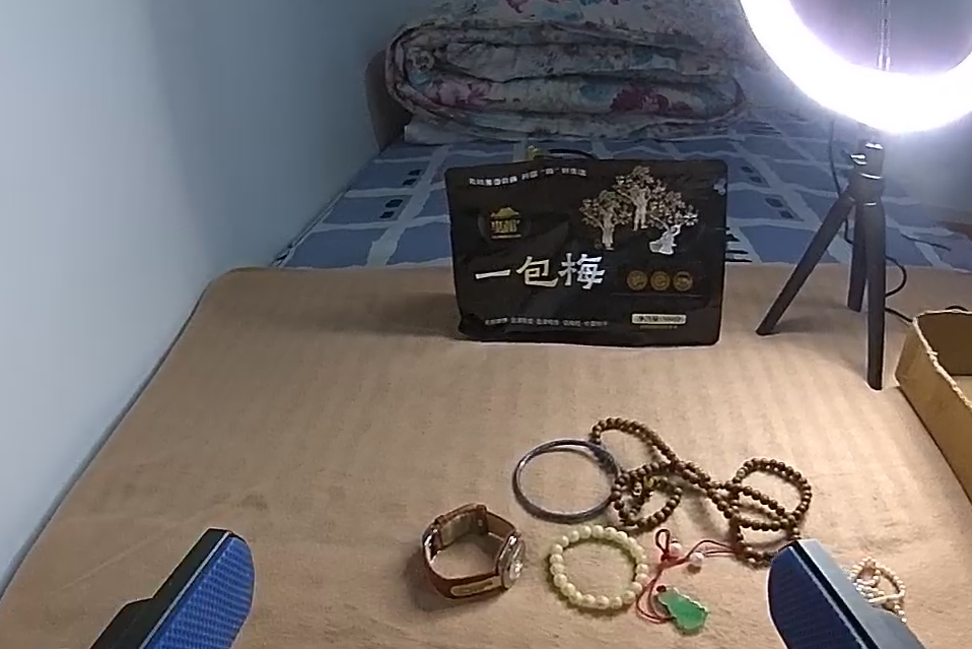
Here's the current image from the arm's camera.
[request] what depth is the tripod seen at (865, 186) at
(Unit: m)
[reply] 0.445 m
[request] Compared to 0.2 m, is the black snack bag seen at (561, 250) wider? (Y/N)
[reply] N
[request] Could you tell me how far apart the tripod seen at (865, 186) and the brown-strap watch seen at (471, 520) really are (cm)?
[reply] 40.9 cm
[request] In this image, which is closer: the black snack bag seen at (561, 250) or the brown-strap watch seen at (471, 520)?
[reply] The brown-strap watch
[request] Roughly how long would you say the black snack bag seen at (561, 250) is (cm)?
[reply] 23.3 cm
